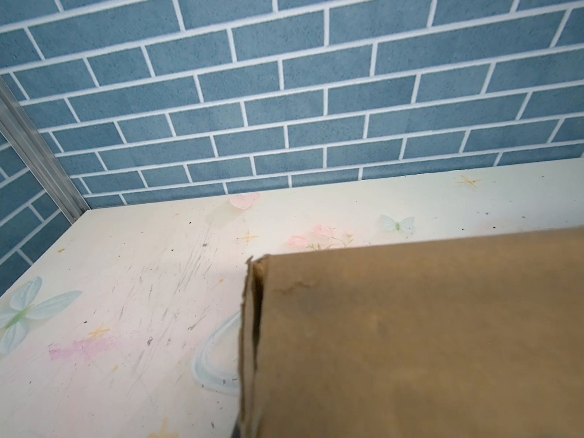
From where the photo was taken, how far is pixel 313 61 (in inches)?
14.33

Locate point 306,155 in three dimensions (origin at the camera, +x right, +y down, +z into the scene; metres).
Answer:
(0.021, -0.101, 0.442)

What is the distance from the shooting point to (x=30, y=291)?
29.1 cm

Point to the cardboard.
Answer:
[437,333]

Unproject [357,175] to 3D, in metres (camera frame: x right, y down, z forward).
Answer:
(0.115, -0.070, 0.466)

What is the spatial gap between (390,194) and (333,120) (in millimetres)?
140

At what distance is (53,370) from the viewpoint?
8.17 inches

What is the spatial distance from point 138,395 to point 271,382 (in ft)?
0.61

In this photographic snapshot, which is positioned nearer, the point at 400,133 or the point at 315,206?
the point at 315,206

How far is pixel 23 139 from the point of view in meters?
0.37

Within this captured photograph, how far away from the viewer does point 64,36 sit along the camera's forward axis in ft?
1.09

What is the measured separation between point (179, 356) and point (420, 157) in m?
0.45

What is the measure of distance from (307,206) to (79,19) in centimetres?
39.4

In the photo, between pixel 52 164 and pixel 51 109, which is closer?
pixel 51 109

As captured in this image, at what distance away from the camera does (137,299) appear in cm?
26.8

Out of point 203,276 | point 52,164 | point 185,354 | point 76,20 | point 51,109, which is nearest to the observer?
point 185,354

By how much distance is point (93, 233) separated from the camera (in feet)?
1.24

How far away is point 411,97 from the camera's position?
15.61 inches
